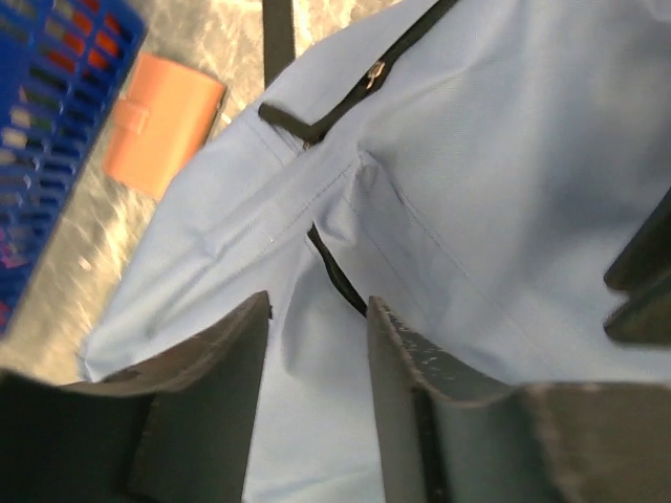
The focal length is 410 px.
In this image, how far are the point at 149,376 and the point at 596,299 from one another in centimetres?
24.4

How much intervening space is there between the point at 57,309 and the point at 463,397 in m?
0.42

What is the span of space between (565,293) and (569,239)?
0.104 feet

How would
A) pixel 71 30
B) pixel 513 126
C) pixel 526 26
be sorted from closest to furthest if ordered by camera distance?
pixel 526 26 → pixel 513 126 → pixel 71 30

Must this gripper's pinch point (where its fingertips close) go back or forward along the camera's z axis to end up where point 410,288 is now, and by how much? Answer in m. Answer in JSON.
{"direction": "forward", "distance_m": 0.094}

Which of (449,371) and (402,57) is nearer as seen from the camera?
(449,371)

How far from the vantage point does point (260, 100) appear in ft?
0.90

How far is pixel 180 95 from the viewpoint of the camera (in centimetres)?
32.3

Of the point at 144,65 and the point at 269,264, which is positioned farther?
the point at 144,65

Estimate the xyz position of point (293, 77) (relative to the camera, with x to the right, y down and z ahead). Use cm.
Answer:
(-2.7, -11.7, 27.1)

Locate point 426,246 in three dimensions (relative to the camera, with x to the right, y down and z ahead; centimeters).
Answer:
(5.6, -0.4, 24.9)

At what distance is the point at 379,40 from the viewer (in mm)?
254

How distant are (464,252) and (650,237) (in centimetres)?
10.2

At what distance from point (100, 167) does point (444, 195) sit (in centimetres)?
30.0

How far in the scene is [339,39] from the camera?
26.5 cm

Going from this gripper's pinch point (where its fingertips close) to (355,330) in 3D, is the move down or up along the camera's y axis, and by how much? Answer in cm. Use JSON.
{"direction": "down", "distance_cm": 2.6}

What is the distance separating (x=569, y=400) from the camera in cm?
3.3

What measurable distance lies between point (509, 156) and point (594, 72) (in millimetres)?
59

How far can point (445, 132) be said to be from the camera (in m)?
0.24

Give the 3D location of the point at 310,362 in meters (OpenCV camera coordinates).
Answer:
(-0.013, 0.062, 0.236)

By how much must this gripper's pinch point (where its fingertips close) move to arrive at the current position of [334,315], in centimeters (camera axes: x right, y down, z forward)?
(0.6, 1.8, 8.8)

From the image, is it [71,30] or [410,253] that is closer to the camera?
[410,253]

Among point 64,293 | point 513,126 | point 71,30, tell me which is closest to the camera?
point 513,126

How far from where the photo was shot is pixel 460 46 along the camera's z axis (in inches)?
9.48

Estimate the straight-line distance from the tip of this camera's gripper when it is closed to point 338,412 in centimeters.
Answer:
11.3

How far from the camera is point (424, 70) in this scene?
9.44 inches

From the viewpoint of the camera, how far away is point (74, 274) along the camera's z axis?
370 mm
